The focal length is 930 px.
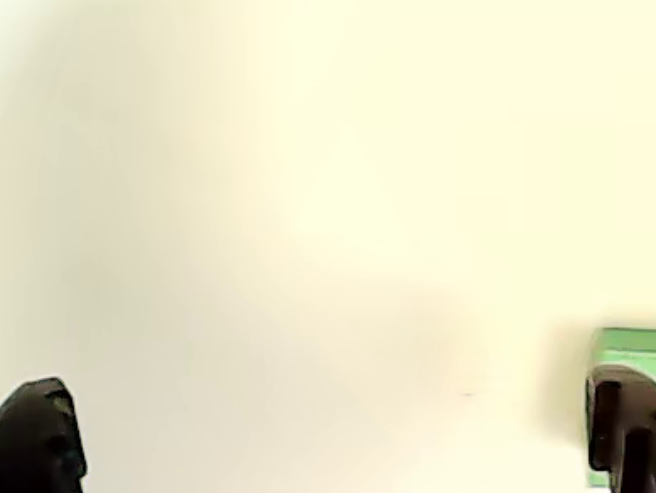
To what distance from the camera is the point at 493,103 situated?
163 millimetres

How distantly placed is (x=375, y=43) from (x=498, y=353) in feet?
0.200

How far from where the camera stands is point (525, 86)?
0.161 m

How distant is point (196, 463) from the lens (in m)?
0.176

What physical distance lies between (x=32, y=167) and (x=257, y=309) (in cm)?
5.9

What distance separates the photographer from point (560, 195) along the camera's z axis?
15.9 cm

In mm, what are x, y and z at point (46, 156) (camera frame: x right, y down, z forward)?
(-61, -18, 185)

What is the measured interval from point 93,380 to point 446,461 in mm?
73

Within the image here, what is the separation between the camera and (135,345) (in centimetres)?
17.9

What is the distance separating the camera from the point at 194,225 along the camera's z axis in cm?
17.7

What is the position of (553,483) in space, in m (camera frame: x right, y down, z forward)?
(0.040, 0.043, 0.159)

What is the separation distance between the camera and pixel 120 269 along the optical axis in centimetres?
18.1

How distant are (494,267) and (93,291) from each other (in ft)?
0.265

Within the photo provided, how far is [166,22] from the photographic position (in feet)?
0.586

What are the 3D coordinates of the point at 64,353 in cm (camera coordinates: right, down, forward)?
(-5.6, 2.3, 18.4)

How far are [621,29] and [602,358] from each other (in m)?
0.059

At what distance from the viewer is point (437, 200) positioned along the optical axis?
16.5cm
